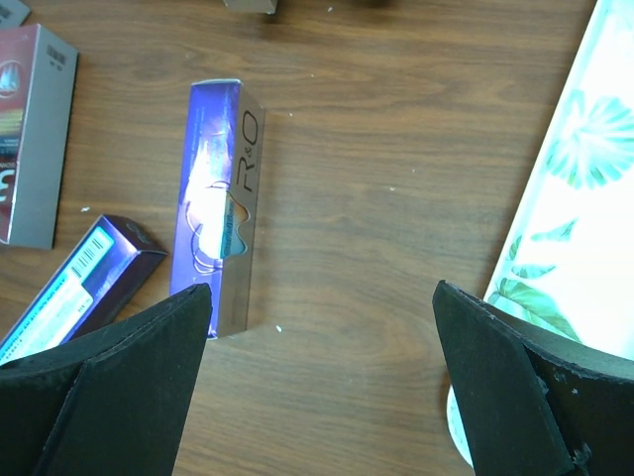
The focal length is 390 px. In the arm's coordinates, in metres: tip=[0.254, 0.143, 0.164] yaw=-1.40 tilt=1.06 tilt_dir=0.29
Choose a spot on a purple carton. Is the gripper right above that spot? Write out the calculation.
Purple carton: at (225, 121)
Going straight down, the gripper lands at: (364, 301)
Offset right in the picture ≈ -0.093 m
Offset up in the picture ≈ 0.127 m
Picture right, in the arm's axes = (cos(yaw), sin(yaw)) = (cos(-1.40), sin(-1.40)) = (0.170, -0.985)
Picture up, in the arm's axes = (-sin(yaw), cos(yaw)) = (0.985, 0.170)
Move = offset right × picture right + offset up × picture up = -0.093 × (0.170, -0.985) + 0.127 × (0.985, 0.170) = (0.109, 0.113) m
New position = tip + move = (0.254, 0.143) + (0.109, 0.113) = (0.363, 0.256) m
Distance to move = √(0.109² + 0.113²) = 0.157 m
Lined up (within 0.02 m)? 0.157 ≥ 0.02, so no
